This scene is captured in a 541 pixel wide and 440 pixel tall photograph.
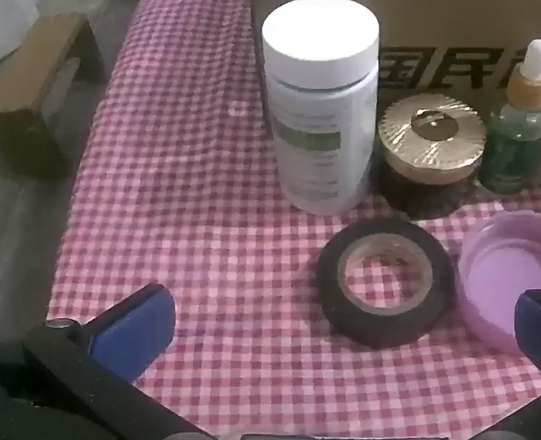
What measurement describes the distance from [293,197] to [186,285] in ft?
0.242

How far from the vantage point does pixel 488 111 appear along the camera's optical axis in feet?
0.956

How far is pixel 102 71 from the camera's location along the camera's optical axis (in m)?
1.073

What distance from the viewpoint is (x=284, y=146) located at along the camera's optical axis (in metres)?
0.255

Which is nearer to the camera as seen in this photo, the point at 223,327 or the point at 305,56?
the point at 305,56

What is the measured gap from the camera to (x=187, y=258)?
281mm

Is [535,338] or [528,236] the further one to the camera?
[528,236]

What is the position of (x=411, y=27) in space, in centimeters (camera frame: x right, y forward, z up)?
(6.9, 24.6, 9.6)

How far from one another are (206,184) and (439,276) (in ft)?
0.469

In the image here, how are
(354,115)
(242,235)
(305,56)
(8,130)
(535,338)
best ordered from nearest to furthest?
(535,338) < (305,56) < (354,115) < (242,235) < (8,130)

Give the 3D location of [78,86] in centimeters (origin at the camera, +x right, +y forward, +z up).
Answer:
(-41.5, 105.2, 27.1)

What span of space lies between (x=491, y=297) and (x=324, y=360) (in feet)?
0.288

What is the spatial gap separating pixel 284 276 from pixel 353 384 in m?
0.067

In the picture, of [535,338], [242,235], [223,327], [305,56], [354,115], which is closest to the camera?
[535,338]

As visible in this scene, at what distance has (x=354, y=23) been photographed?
21.7 centimetres

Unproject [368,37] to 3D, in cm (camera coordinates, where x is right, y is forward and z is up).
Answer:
(4.0, 21.0, 7.6)

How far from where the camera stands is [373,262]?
10.20 inches

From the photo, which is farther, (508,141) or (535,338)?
(508,141)

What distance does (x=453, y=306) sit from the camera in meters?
0.246

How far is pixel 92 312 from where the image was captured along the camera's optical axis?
0.869ft

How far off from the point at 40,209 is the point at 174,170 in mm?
722

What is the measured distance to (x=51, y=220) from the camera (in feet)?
3.019

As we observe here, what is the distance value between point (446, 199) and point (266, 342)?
11.8 centimetres
